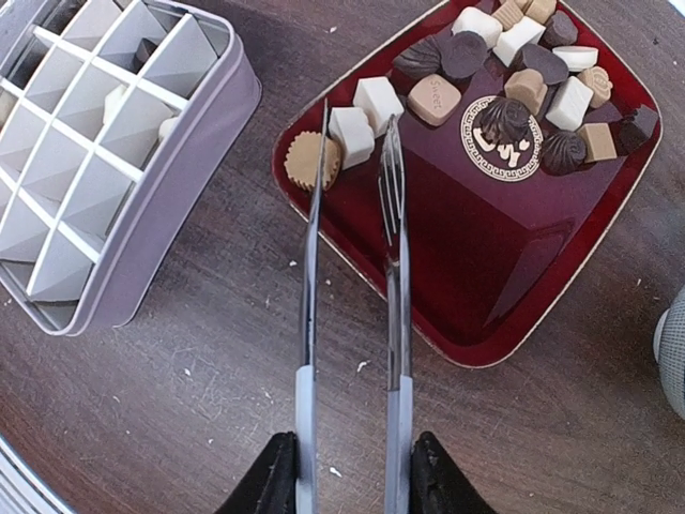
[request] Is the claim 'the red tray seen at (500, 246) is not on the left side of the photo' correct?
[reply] Yes.
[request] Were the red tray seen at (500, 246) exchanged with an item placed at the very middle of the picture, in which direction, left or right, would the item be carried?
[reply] Right.
